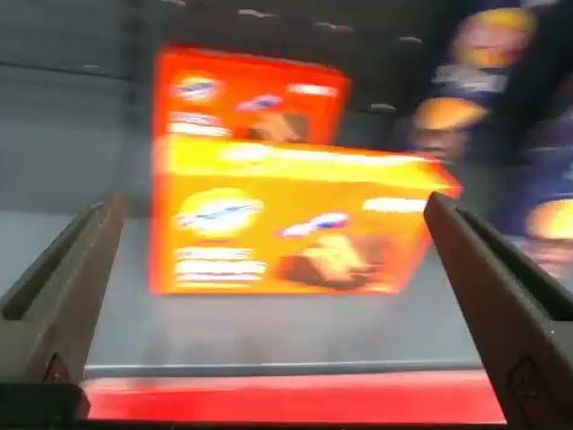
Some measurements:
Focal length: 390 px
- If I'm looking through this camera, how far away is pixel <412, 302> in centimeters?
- 32.5 cm.
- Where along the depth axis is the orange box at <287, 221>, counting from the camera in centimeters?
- 25.2 cm.
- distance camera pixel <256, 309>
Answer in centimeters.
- 27.9 cm.
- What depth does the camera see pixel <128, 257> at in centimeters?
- 28.5 cm.
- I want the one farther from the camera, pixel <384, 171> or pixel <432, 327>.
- Pixel <432, 327>.
